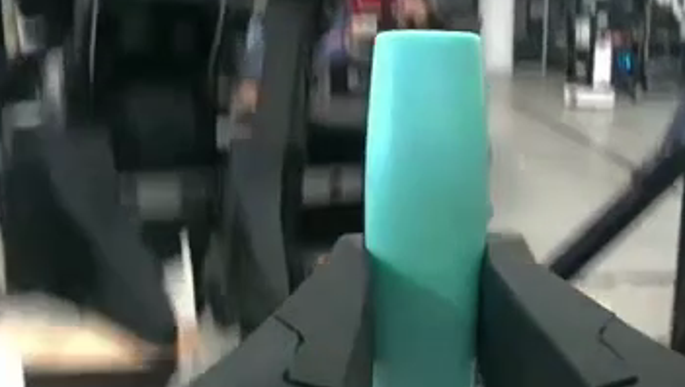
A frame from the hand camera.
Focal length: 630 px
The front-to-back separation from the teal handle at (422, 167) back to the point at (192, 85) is 14.1 centimetres.
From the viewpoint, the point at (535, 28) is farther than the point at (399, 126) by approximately 549.3 centimetres.
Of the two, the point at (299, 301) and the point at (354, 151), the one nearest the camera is the point at (299, 301).
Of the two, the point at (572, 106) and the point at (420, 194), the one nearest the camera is the point at (420, 194).
